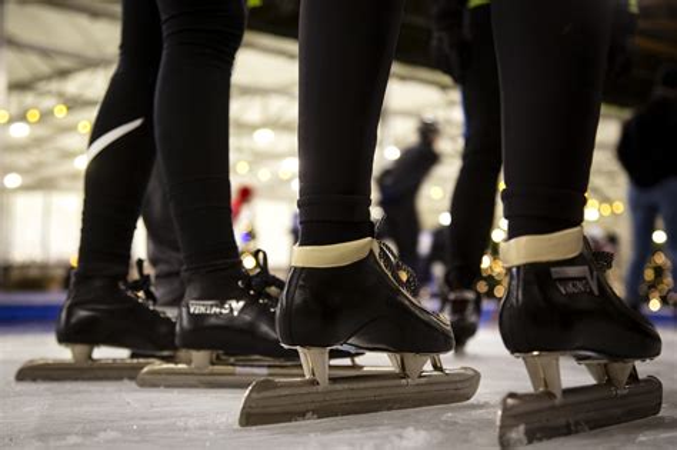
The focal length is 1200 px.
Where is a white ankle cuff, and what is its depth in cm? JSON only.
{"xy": [542, 247], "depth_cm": 161.2}
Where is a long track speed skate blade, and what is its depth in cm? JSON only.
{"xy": [230, 375], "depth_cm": 203.0}
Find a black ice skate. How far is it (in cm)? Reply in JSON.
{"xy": [357, 322], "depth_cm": 168.3}
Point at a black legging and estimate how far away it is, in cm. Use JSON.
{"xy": [477, 156], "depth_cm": 277.7}
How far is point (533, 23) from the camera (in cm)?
164.0
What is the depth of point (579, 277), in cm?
161.5
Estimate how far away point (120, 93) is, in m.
2.27
